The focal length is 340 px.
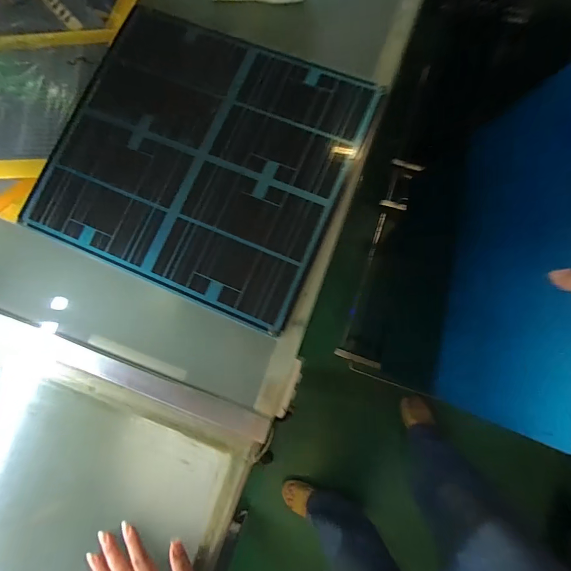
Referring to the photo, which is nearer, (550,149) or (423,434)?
(550,149)

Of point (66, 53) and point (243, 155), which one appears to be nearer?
point (243, 155)

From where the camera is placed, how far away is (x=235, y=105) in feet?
1.75

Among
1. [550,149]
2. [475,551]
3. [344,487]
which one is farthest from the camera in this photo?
[344,487]

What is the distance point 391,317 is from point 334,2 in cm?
83.3

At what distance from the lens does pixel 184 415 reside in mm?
477

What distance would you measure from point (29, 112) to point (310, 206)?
487 millimetres

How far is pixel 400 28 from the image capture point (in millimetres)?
524

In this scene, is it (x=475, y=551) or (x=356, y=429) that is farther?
(x=356, y=429)

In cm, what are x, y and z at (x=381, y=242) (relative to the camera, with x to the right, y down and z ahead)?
(31.4, -14.0, 110.7)

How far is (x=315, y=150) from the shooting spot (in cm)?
51.5

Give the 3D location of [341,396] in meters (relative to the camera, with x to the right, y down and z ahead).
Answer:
(0.196, 0.387, 1.194)

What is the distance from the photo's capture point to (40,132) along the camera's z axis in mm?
565

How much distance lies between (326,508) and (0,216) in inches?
44.75

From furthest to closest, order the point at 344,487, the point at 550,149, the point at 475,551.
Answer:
the point at 344,487, the point at 475,551, the point at 550,149

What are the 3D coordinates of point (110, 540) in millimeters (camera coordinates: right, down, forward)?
(-227, 332, 458)

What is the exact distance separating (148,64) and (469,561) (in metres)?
0.94

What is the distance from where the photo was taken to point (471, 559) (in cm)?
53.4

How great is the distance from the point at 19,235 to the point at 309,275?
0.65 metres

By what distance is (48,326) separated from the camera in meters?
0.78

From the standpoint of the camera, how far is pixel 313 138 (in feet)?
1.70

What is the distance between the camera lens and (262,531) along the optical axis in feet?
3.59

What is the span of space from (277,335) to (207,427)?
15.7cm
